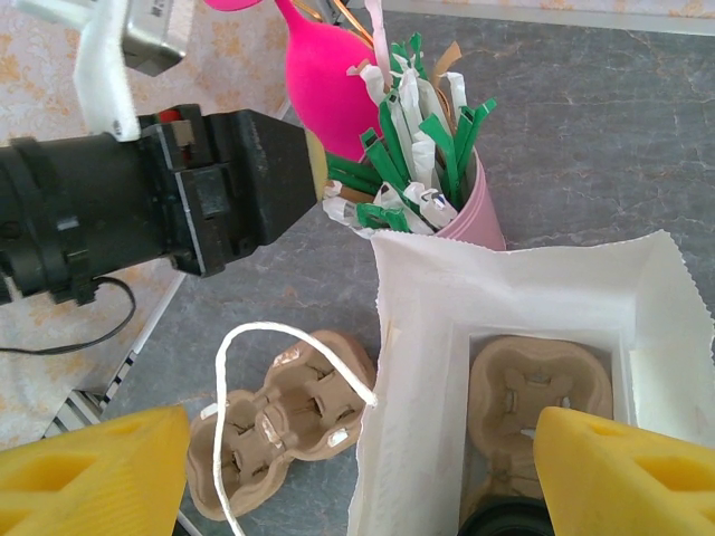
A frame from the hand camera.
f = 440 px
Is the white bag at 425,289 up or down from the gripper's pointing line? down
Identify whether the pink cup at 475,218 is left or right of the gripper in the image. right
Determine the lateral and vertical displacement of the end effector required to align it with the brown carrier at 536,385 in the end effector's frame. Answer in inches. right by 5.9; down by 7.3
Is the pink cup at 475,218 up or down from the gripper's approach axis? down
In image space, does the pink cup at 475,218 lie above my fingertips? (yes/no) yes
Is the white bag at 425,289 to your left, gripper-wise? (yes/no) no
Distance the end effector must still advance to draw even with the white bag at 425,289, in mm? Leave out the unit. 144
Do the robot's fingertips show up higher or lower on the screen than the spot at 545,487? higher
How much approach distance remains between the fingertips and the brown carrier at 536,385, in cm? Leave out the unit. 22.1
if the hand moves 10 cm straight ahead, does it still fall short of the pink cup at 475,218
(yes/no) yes
